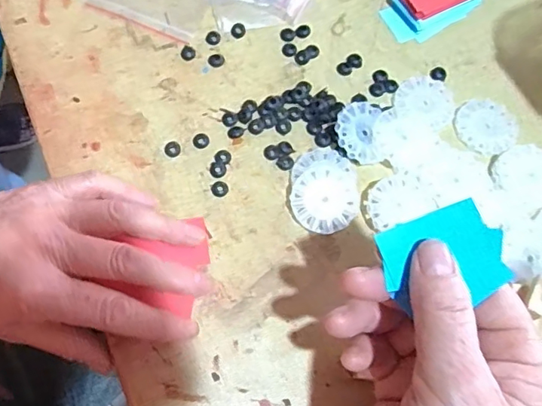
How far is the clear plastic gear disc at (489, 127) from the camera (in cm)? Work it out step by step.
Edges: (453, 126), (518, 127)
Actual size ~ 4.3 cm
Size in pixels = sqrt((518 - 453)**2 + (127 - 126)**2) = 65 px
Focal length ~ 510 px
Depth = focal length * actual size / size in pixels = 510 * 4.3 / 65 = 33.7 cm
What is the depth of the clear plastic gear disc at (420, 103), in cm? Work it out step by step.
Edges: (395, 91), (453, 115)
Actual size ~ 4.2 cm
Size in pixels = sqrt((453 - 395)**2 + (115 - 91)**2) = 63 px
Depth = focal length * actual size / size in pixels = 510 * 4.2 / 63 = 34.0 cm
